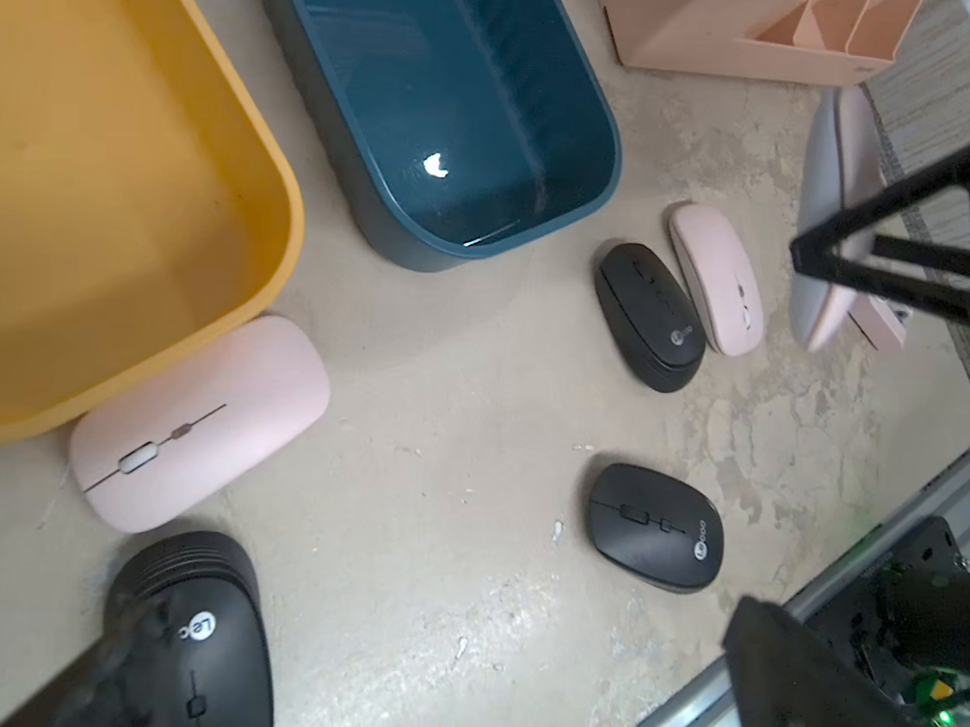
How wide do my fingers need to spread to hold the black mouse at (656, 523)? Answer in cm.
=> roughly 5.7 cm
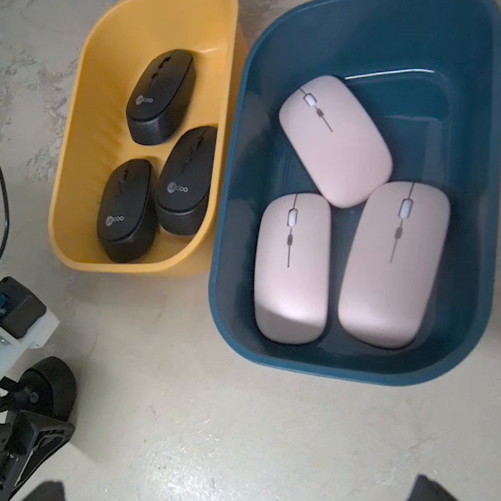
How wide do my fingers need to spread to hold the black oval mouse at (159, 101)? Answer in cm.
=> roughly 5.5 cm
